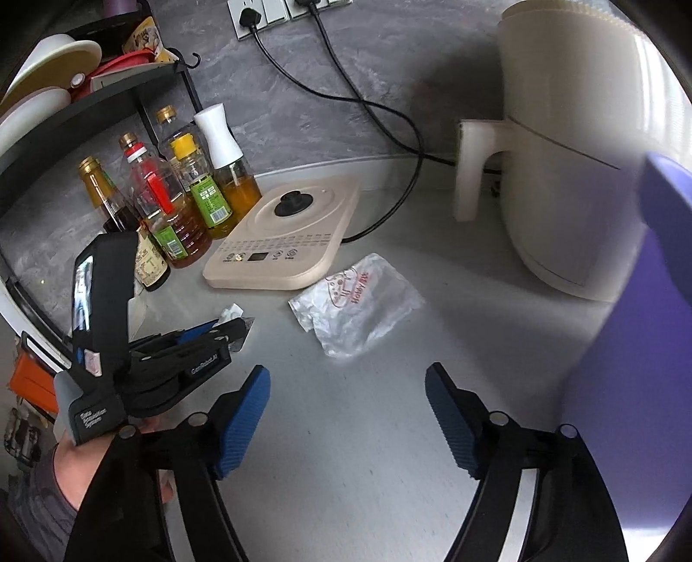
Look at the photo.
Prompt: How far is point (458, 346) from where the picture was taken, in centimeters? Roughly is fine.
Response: around 19 centimeters

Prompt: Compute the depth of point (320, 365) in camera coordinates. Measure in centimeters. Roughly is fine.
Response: around 21 centimeters

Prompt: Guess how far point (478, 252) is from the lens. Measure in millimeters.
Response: around 248 millimeters

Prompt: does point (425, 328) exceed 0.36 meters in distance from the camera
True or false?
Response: false

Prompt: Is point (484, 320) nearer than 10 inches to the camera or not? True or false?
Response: true

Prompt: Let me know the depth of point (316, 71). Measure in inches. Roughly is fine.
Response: around 11 inches

